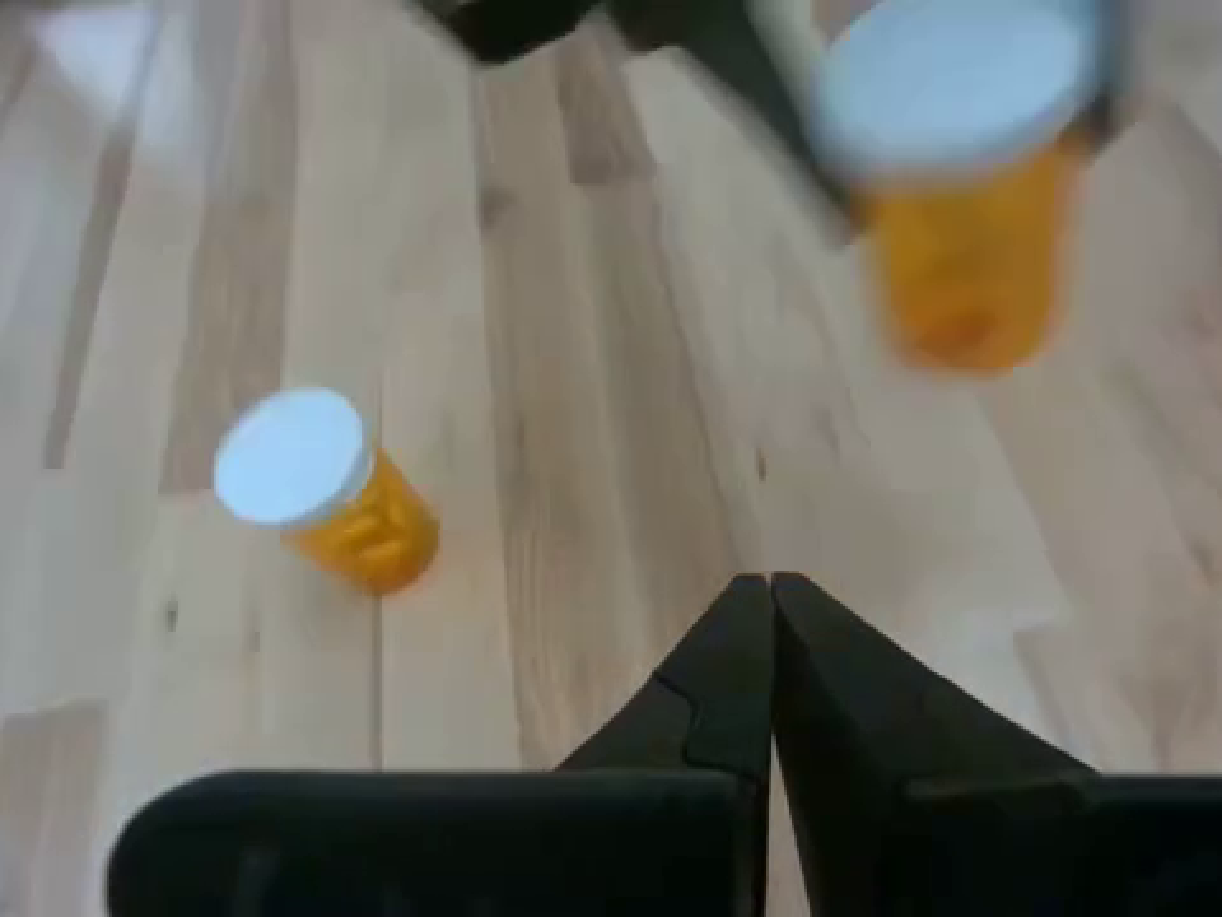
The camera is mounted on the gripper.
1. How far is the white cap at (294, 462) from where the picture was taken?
~9.2 inches
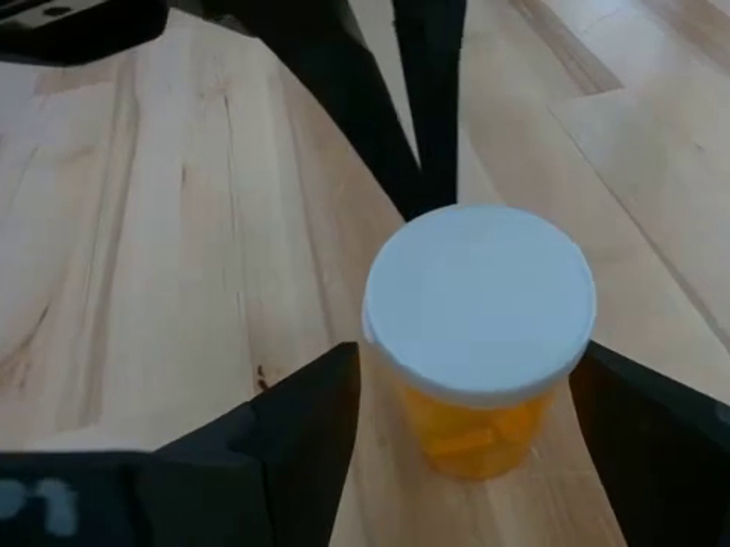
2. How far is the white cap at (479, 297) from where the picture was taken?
~3.7 inches
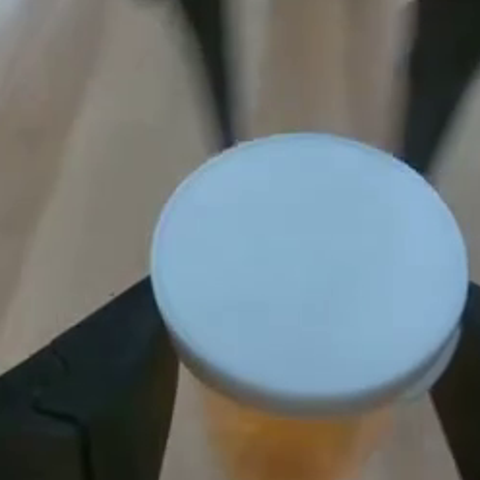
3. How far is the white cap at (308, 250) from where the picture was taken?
~3.5 inches
